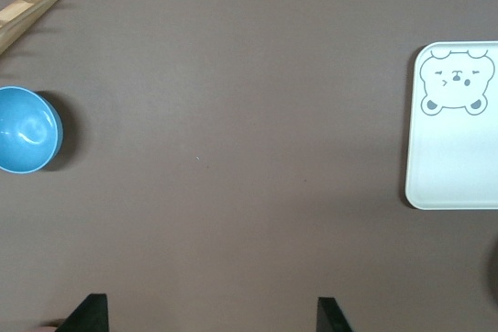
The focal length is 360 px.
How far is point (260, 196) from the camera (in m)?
0.607
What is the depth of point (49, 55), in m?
0.580
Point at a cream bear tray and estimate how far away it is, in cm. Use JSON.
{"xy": [468, 116], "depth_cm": 56.9}
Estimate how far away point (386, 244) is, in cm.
61.3
